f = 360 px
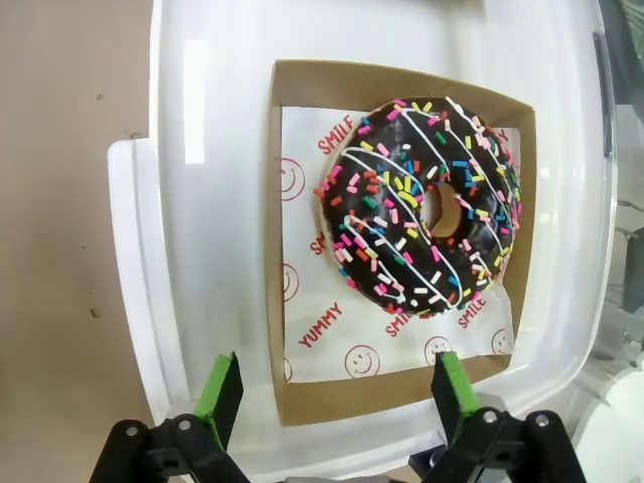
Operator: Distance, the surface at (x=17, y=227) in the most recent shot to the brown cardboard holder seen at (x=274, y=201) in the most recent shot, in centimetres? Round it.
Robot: 12 centimeters
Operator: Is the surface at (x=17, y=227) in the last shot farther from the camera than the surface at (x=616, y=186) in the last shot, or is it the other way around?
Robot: The surface at (x=616, y=186) in the last shot
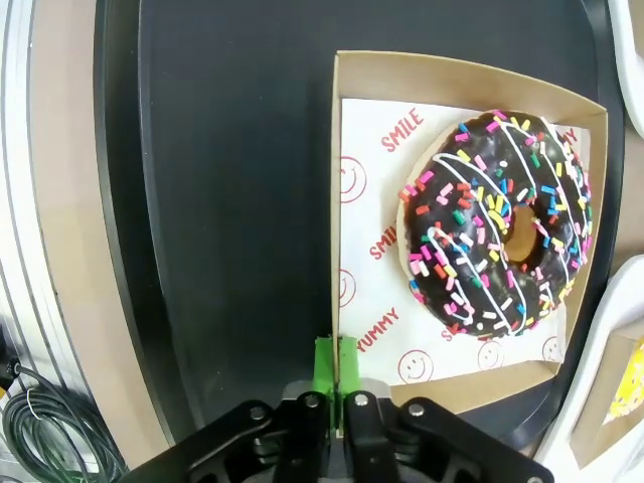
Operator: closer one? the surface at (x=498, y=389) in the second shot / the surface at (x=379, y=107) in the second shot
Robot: The surface at (x=379, y=107) in the second shot
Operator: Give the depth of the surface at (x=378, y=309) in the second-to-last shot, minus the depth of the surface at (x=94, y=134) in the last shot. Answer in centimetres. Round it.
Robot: 5 centimeters
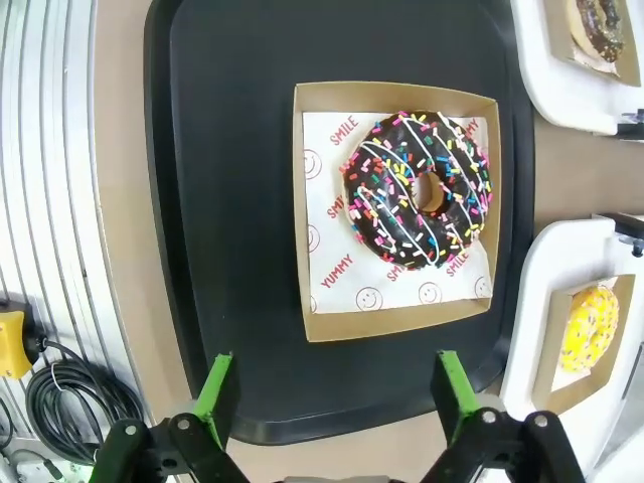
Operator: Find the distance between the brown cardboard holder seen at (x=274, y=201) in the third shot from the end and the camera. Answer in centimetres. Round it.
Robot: 15 centimeters
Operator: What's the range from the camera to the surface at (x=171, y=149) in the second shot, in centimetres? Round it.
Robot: 13 centimeters
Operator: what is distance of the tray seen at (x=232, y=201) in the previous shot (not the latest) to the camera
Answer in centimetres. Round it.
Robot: 14 centimeters
